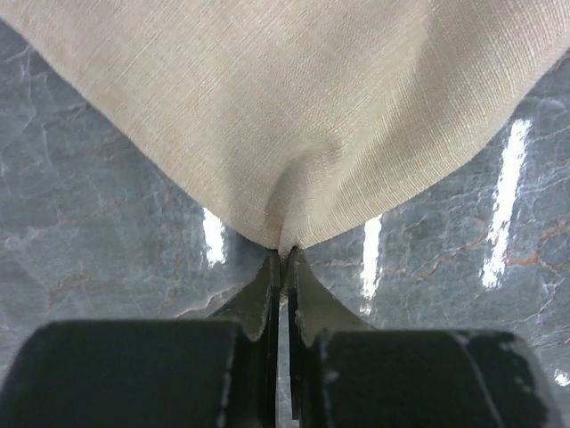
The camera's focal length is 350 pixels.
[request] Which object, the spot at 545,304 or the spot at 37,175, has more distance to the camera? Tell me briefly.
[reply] The spot at 545,304 is further.
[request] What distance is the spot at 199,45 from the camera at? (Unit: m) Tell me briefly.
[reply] 0.119 meters or so.
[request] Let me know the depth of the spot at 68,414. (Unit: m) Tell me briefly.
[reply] Roughly 0.029 meters.
